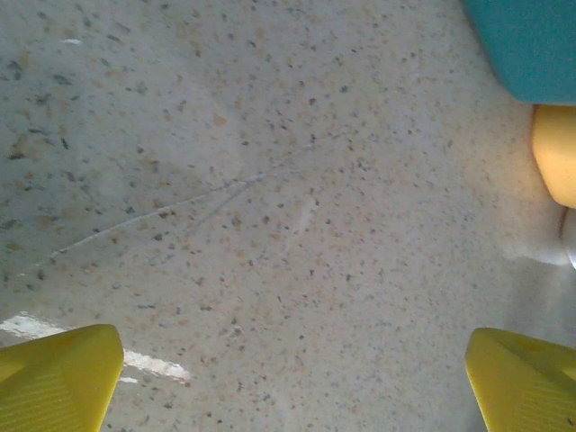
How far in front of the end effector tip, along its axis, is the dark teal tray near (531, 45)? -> approx. 12.7 centimeters
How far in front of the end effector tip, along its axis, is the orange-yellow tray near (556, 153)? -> approx. 18.6 centimeters
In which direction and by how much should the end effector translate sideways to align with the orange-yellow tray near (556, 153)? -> 19.5 centimeters right
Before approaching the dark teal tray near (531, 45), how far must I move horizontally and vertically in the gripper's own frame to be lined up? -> 11.8 centimeters right, 7.0 centimeters up
